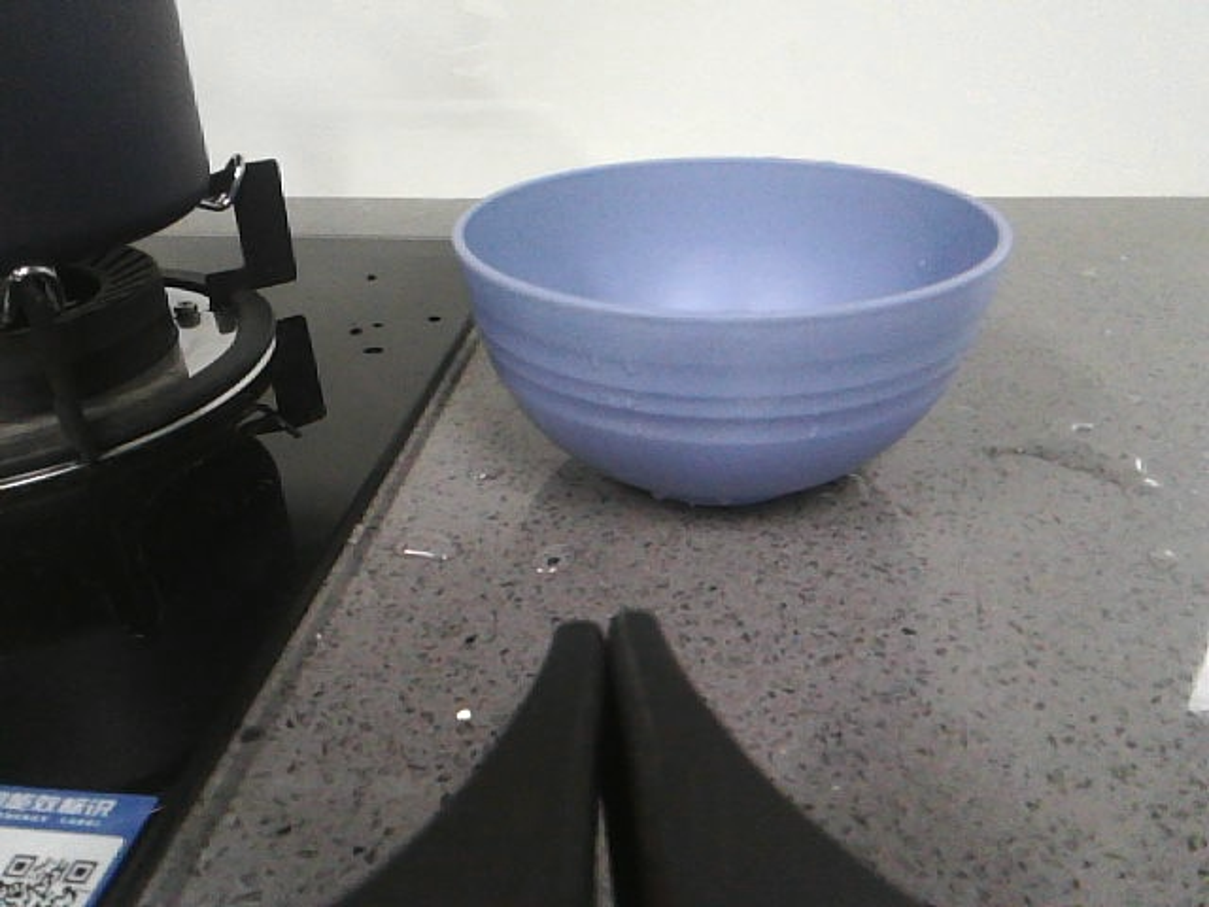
### Which of these is closer to the viewer: the speckled grey counter at x=945, y=626 or the lighter blue bowl at x=735, y=322?
lighter blue bowl

### Before I do anything, I need to know how wide the lighter blue bowl at x=735, y=322 is. Answer in mm.
120

